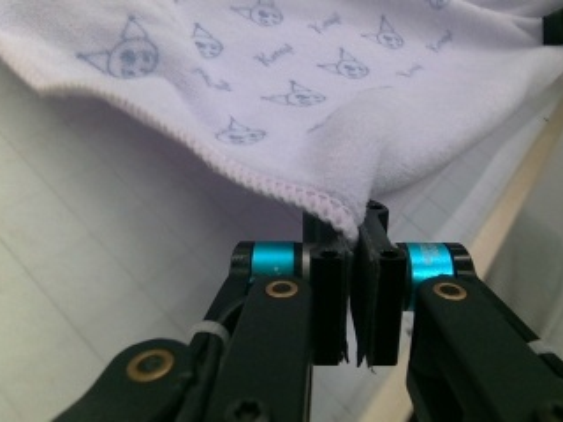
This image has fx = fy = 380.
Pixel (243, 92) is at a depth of 17.5 centimeters.
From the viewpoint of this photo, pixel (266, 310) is 6.5 centimeters away.
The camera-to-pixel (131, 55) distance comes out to 14.4 centimeters.
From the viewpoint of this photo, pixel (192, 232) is 13.7 centimeters away.
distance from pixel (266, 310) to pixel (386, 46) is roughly 20.7 centimeters
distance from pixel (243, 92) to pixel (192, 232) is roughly 7.4 centimeters
